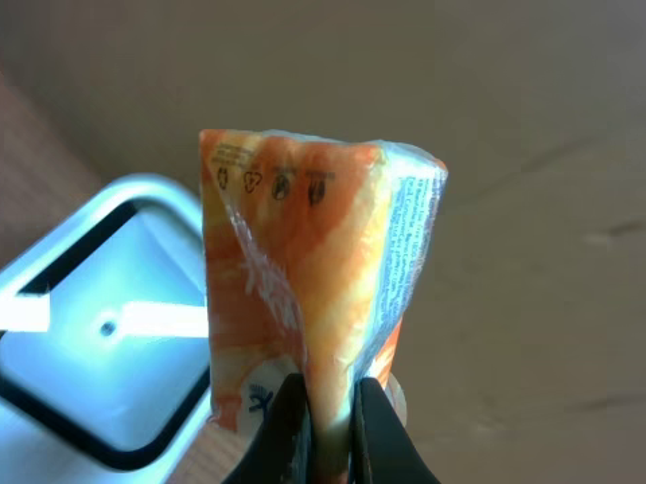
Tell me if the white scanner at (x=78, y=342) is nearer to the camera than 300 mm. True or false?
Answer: True
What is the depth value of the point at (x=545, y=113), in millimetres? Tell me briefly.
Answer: Roughly 170 mm from the viewpoint.
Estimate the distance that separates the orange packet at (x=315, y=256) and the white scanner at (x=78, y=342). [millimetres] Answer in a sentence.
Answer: The distance is about 114 mm.
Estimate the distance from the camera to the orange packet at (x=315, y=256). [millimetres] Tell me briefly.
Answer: 72 mm.
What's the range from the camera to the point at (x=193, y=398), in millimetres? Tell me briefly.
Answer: 166 mm or so.
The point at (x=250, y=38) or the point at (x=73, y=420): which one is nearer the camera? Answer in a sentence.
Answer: The point at (x=73, y=420) is in front.
